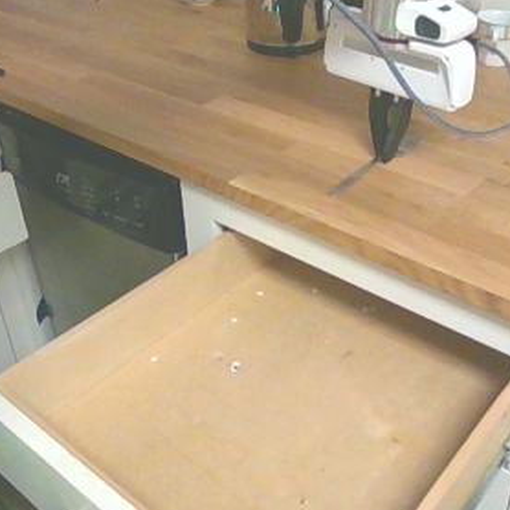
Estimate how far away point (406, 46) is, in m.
0.817
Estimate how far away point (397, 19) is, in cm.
78.5
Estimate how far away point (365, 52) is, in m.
0.861
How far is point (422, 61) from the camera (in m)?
0.811
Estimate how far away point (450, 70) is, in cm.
78.1
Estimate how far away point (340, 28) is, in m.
0.875
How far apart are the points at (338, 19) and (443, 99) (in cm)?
17.0
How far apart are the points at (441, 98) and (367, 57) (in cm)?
11.0
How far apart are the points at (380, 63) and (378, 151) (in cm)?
11.6
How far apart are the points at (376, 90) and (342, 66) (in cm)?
5.5
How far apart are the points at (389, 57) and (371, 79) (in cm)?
3.9
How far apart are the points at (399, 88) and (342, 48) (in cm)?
9.4
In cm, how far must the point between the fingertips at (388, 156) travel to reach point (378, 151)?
1.6
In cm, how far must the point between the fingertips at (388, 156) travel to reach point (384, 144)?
2.0
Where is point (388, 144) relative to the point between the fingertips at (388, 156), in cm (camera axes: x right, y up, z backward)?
-0.3, 1.4, 2.3
